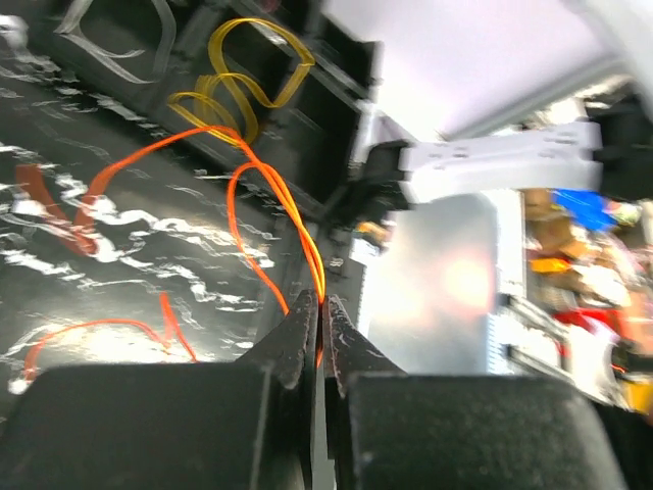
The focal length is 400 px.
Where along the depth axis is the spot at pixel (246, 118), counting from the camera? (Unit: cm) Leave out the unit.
53.1

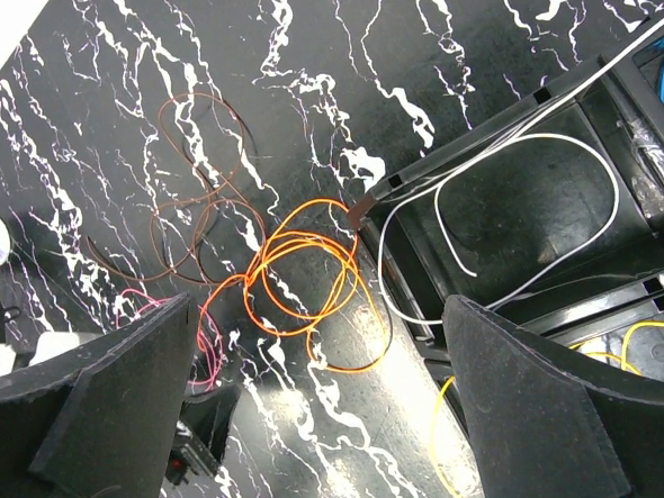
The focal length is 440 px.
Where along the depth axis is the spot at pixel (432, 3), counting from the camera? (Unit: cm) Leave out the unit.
31.6

